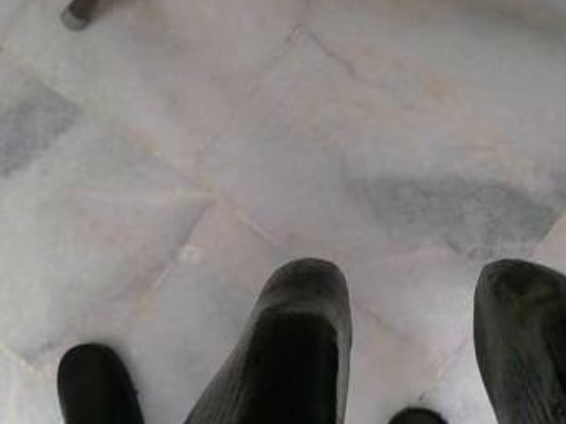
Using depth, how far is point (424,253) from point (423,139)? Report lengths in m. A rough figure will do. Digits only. 0.11
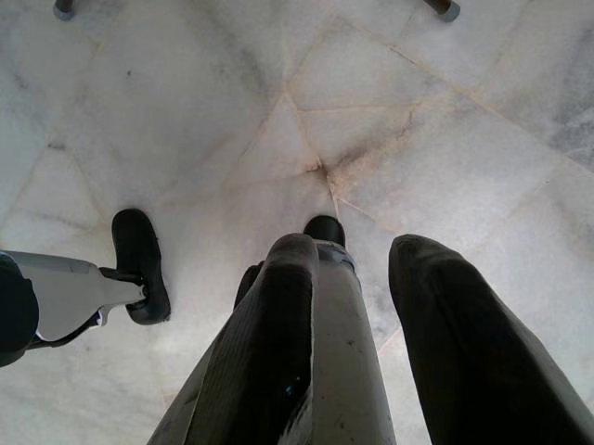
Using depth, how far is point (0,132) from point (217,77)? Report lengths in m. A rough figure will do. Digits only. 0.40
